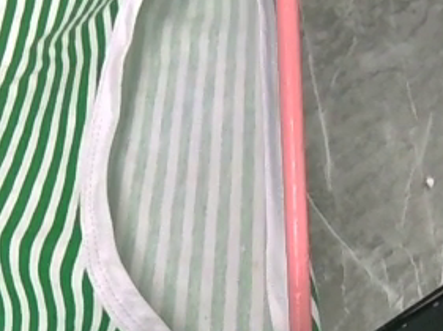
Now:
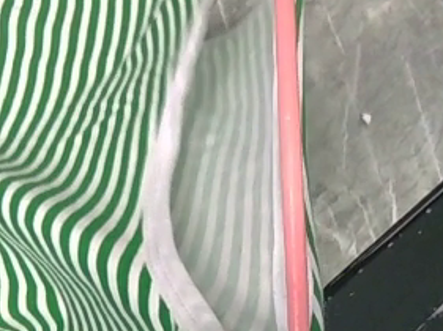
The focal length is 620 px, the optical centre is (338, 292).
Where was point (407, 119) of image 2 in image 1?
out of view
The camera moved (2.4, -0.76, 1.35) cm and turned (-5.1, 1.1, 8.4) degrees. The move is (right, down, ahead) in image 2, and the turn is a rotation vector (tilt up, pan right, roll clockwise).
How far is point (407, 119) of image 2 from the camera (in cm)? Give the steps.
Match in image 1: out of view, so can't triangulate
Estimated depth ~ 46.4 cm
